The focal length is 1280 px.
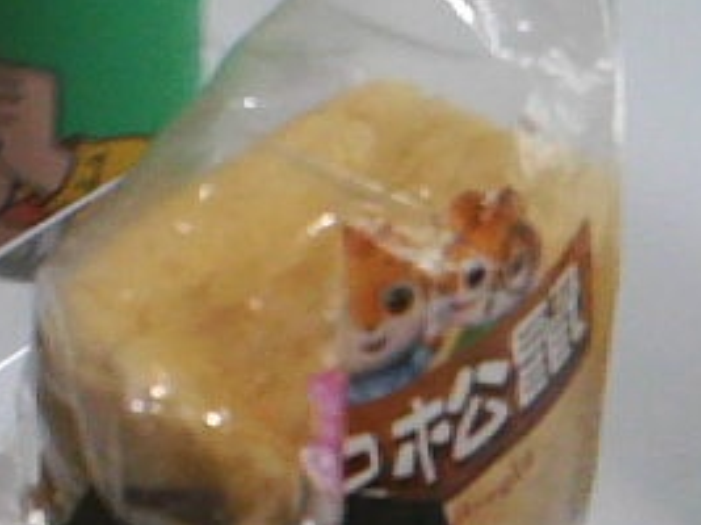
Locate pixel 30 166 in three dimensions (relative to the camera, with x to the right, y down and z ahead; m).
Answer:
(-0.056, -0.017, 0.224)

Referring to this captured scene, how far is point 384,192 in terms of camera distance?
0.12 metres

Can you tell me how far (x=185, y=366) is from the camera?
0.11 m

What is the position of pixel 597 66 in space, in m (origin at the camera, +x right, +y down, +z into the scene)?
(0.028, -0.022, 0.149)

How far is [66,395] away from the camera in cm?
11.1

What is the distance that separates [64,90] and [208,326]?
0.12 metres

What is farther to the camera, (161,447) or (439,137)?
(439,137)

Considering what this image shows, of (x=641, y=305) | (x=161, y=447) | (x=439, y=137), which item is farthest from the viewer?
(x=641, y=305)

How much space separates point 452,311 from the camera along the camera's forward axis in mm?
121

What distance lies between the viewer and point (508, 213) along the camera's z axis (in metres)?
0.13

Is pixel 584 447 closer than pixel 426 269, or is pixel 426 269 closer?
pixel 426 269

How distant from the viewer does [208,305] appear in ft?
0.37

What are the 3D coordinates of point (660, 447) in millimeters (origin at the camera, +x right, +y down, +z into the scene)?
(111, 67, 471)

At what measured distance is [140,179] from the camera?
132 mm

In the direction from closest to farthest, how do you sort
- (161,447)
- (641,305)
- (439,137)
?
(161,447) < (439,137) < (641,305)

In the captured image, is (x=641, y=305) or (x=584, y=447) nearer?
(x=584, y=447)

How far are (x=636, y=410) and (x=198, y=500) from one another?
0.40 metres

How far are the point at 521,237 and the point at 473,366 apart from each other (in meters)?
0.01

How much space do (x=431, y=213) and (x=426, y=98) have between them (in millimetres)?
20

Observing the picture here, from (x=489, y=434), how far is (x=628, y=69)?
19.29 inches

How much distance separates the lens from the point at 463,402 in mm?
125

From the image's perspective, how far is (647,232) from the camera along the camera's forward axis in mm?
534

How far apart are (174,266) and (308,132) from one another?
24 mm
